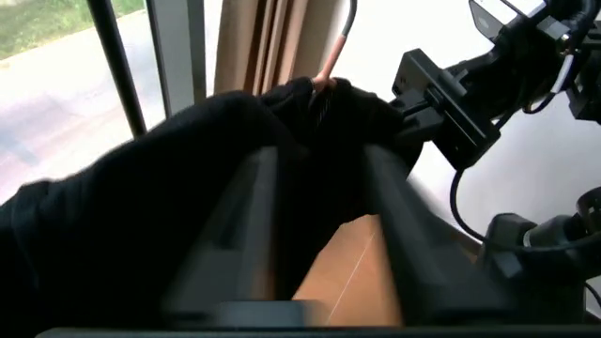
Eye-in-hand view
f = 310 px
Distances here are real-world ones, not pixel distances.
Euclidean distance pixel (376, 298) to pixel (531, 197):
74.8 cm
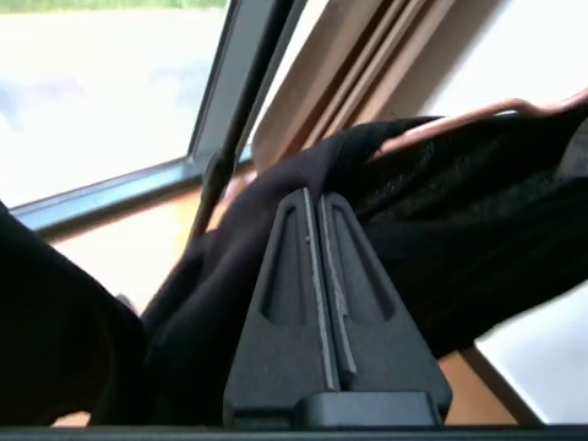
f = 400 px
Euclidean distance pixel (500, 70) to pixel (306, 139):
61.9 cm
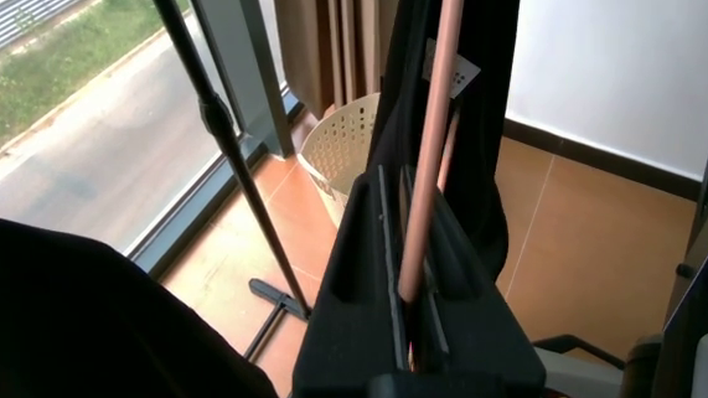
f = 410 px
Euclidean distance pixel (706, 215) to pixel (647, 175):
124.3 cm
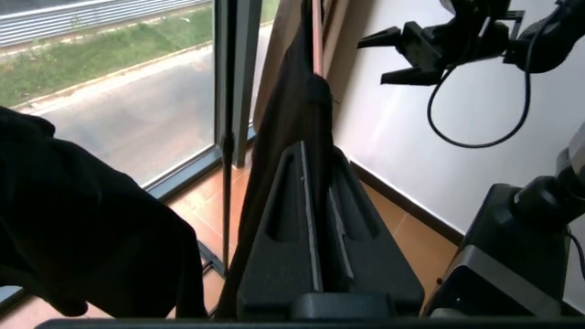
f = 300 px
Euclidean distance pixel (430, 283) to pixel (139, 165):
151.3 cm
